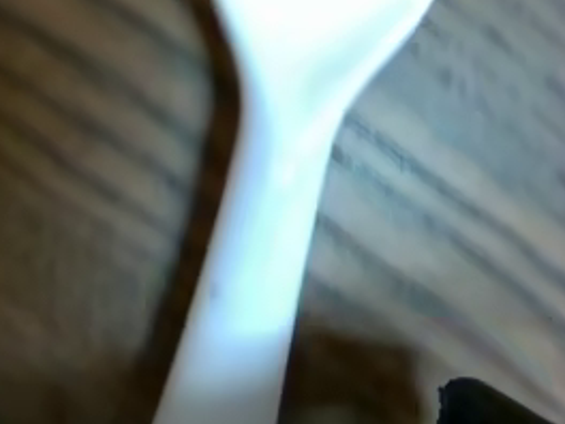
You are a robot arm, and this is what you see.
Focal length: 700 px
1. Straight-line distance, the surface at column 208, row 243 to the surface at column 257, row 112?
2.0cm
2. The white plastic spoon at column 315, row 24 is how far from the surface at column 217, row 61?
1.4cm
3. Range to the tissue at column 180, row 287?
not in frame
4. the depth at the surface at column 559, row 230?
11.2cm
